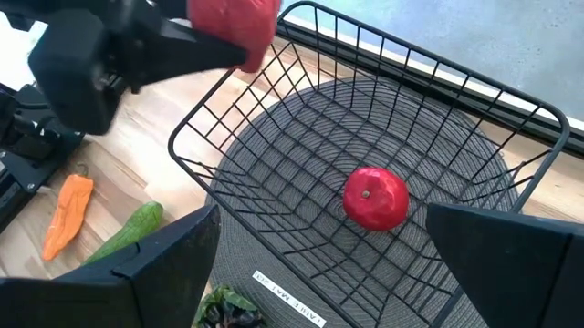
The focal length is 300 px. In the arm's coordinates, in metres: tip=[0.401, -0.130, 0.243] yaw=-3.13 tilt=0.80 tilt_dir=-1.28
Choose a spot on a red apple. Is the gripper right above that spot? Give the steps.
Red apple: pixel (374, 198)
Going straight down, the gripper lands at: (368, 265)
Error right in the picture ≈ 0.015 m
Error up in the picture ≈ 0.059 m
Picture right, in the arm's axes = (cos(yaw), sin(yaw)) = (cos(-3.13), sin(-3.13)) = (-1.000, -0.012)
Picture up, in the arm's axes = (-sin(yaw), cos(yaw)) = (0.012, -1.000)
Move = error right × picture right + error up × picture up = 0.015 × (-1.000, -0.012) + 0.059 × (0.012, -1.000) = (-0.014, -0.059) m
New position = tip + move = (0.401, -0.130) + (-0.014, -0.059) = (0.387, -0.189) m
Length of the move = √((-0.014)² + (-0.059)²) = 0.061 m
Lined up (within 0.02 m)? 0.061 ≥ 0.02, so no
